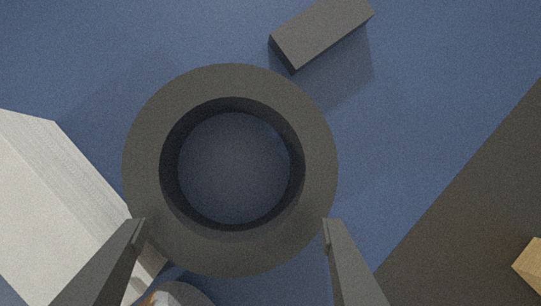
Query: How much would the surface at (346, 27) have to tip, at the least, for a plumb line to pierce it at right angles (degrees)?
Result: 0 deg
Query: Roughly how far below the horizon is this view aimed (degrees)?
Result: 83 deg
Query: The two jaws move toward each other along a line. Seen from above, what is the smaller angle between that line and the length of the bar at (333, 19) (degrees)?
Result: 36 deg
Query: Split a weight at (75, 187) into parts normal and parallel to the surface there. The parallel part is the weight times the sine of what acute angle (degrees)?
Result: 90 deg
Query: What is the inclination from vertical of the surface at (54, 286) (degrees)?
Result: 90 deg
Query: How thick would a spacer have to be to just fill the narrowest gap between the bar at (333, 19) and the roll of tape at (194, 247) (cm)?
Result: 1.9 centimetres
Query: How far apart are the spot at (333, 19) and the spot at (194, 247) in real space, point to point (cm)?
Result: 16.5 centimetres
